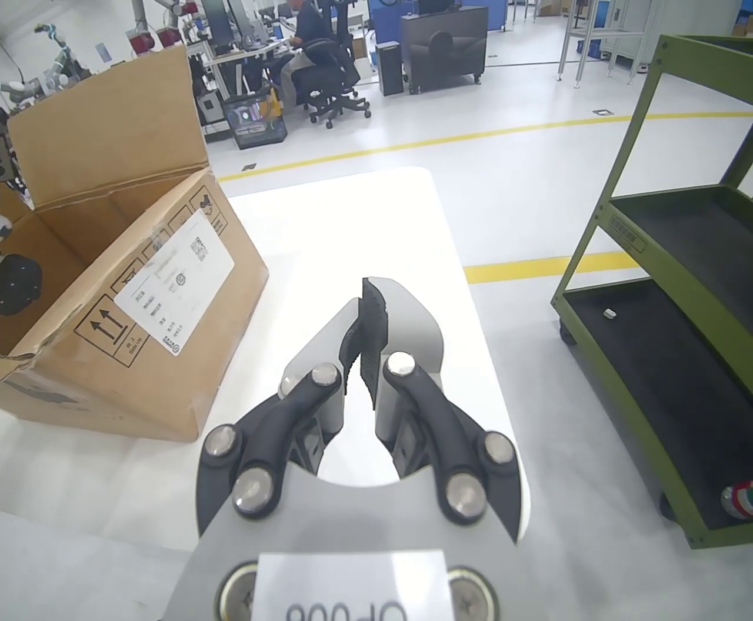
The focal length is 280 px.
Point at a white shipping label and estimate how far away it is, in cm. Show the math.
Position in the image: (173, 263)
Edge pixels: (155, 254), (210, 303)
Span in pixels = sqrt((210 - 155)^2 + (303 - 254)^2) = 74 px
Actual span: about 7.0 cm
Depth = focal length * actual span / span in pixels = 280 * 7.0 / 74 = 26.5 cm
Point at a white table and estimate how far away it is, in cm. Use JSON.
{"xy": [364, 234], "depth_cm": 43.8}
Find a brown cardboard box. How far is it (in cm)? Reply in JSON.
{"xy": [146, 306], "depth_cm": 22.0}
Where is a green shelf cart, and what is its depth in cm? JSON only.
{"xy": [646, 234], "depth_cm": 51.1}
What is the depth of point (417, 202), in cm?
46.8
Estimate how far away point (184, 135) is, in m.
0.29
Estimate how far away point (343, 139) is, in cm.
240.1
